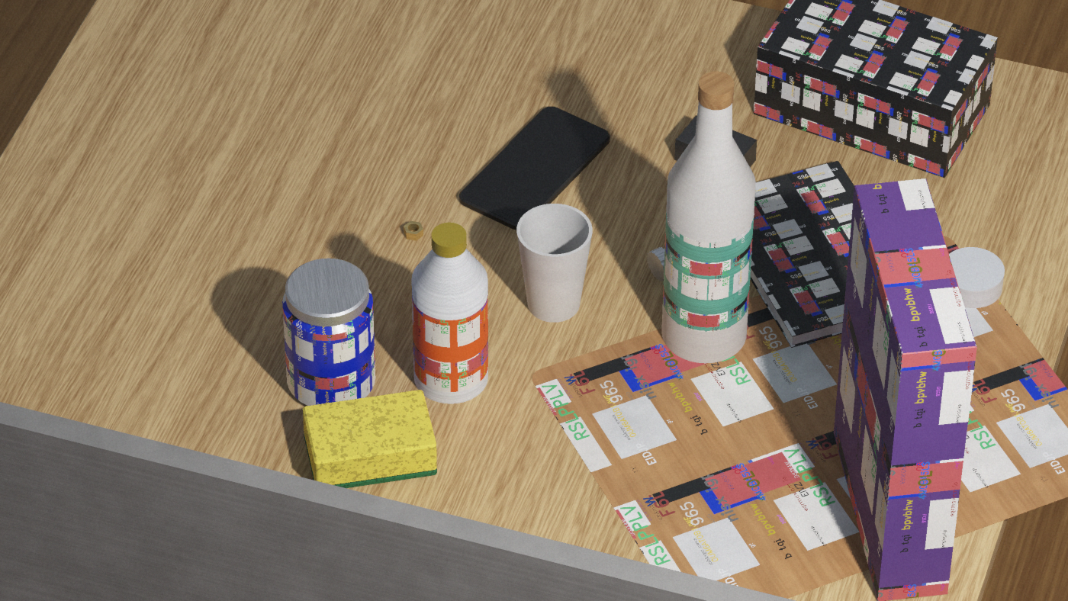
**Question:** If I drew a straight line from the box near [903, 388] to the bottle near [450, 319], how long would it be?
**Answer:** Approx. 0.46 meters

**Question:** If I drew a straight line from the spot at pixel [809, 313] to the spot at pixel [247, 593], how long would it be?
**Answer:** Approx. 0.75 meters

**Question:** If I drew a straight line from the spot at pixel [528, 570] to the phone near [534, 166], how long would it be?
**Answer:** Approx. 0.88 meters

**Question:** If I drew a straight line from the spot at pixel [914, 169] to the spot at pixel [313, 391], how long would it be?
**Answer:** Approx. 0.63 meters

**Question:** If I drew a straight line from the spot at pixel [408, 574] to the spot at pixel [927, 557], how long would it be?
**Answer:** Approx. 0.57 meters

**Question:** Where along the depth axis is the bottle near [450, 319], counting from the camera?
**Answer:** Approx. 3.47 meters

**Question:** Please verify whether the lens is less than 7 meters from the spot at pixel [528, 570].
**Answer:** Yes

**Question:** Estimate how far from the lens the box near [903, 388] is.
**Answer:** Approx. 3.20 meters

